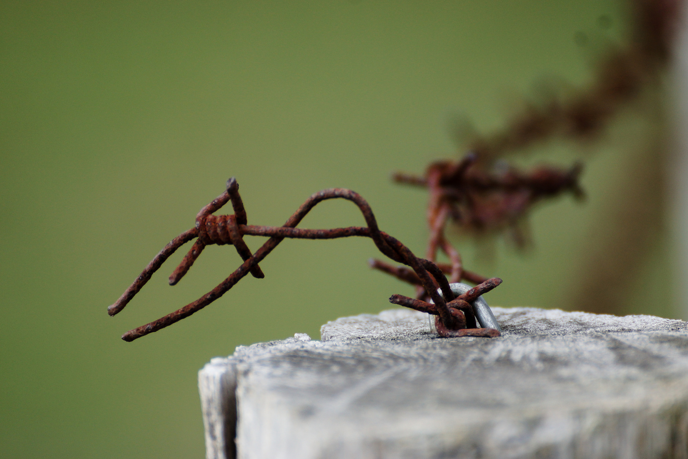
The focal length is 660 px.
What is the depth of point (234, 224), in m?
0.174
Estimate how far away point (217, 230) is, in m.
0.175
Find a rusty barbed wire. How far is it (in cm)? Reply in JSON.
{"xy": [239, 226], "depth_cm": 17.5}
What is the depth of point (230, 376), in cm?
15.1
